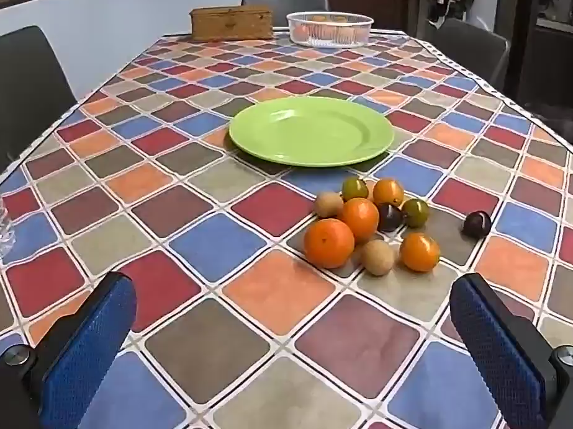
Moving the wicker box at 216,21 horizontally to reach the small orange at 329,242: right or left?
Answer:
right
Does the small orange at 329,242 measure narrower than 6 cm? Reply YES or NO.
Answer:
YES
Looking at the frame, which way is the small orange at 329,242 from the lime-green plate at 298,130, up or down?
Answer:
down
